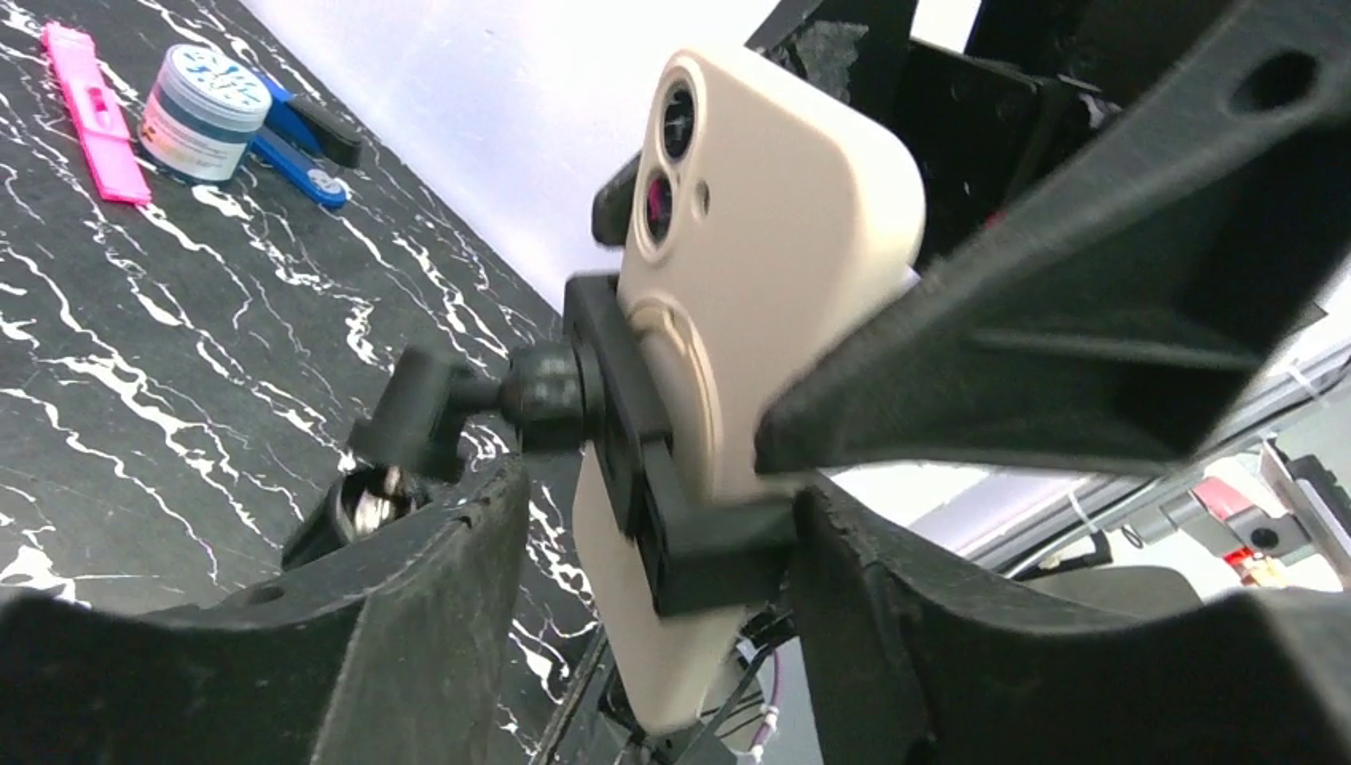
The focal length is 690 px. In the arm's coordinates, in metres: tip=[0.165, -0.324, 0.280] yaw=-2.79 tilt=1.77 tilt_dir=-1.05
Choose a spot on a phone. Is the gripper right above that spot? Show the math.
Phone: pixel (776, 230)
Going straight down, the gripper lands: below the picture
Gap right in the picture ≈ -0.024 m
Gap up in the picture ≈ -0.009 m (measured in the arm's xy plane; from this camera angle, the point appears above the landing spot)
Picture right, in the arm's axes = (cos(yaw), sin(yaw)) = (cos(-2.79), sin(-2.79)) = (-0.939, -0.344)
Picture up, in the arm's axes = (-sin(yaw), cos(yaw)) = (0.344, -0.939)
Move = gap right · picture right + gap up · picture up = -0.024 · (-0.939, -0.344) + (-0.009) · (0.344, -0.939) = (0.019, 0.017) m
New position = tip + move = (0.165, -0.324) + (0.019, 0.017) = (0.184, -0.307) m
Length of the move = √(0.019² + 0.017²) = 0.025 m
Lined up (within 0.02 m)? 0.025 ≥ 0.02, so no
